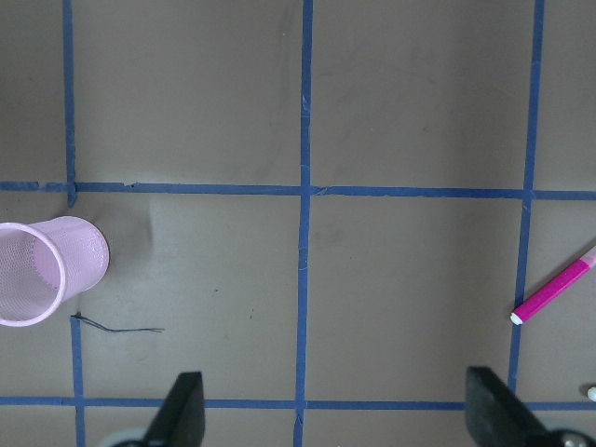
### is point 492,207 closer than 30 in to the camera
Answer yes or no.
yes

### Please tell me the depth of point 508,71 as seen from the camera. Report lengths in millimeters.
The depth is 448 mm.

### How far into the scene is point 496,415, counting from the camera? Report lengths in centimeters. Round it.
Maybe 12 cm.

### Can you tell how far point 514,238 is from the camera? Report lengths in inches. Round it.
18 in or so.

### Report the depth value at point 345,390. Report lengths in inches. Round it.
Approximately 19 in.

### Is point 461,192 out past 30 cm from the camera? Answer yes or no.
yes

